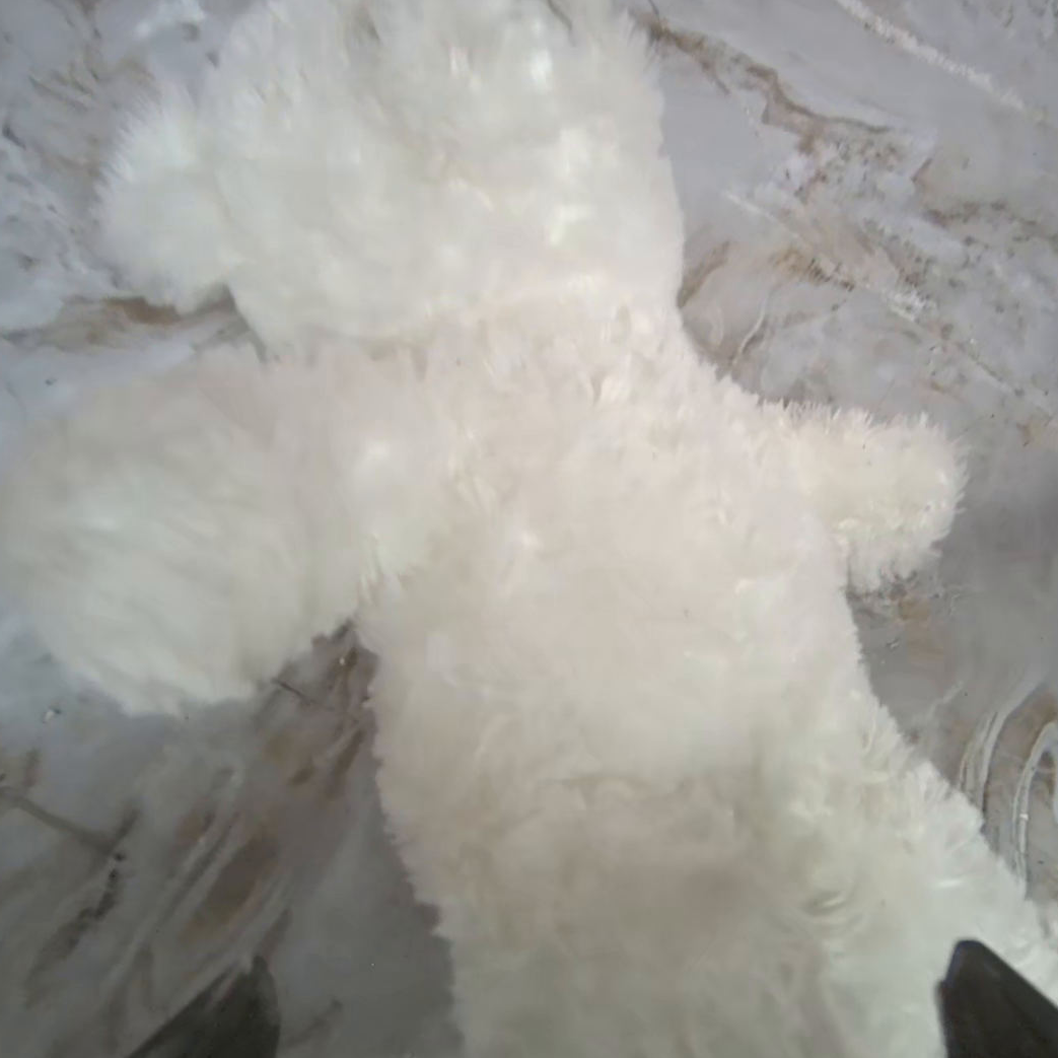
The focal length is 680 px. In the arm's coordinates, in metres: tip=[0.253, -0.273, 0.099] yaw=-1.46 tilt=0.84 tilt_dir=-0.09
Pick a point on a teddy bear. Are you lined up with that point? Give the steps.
Teddy bear: at (480, 470)
Spot straight below the gripper: (523, 942)
Error right in the picture ≈ -0.020 m
Error up in the picture ≈ 0.080 m
Picture right, in the arm's axes = (cos(yaw), sin(yaw)) = (cos(-1.46), sin(-1.46)) = (0.111, -0.994)
Picture up, in the arm's axes = (-sin(yaw), cos(yaw)) = (0.994, 0.111)
Move = error right × picture right + error up × picture up = -0.020 × (0.111, -0.994) + 0.080 × (0.994, 0.111) = (0.077, 0.029) m
New position = tip + move = (0.253, -0.273) + (0.077, 0.029) = (0.330, -0.244) m
Distance to move = √(0.077² + 0.029²) = 0.082 m
Lined up (within 0.02 m)? 0.082 ≥ 0.02, so no
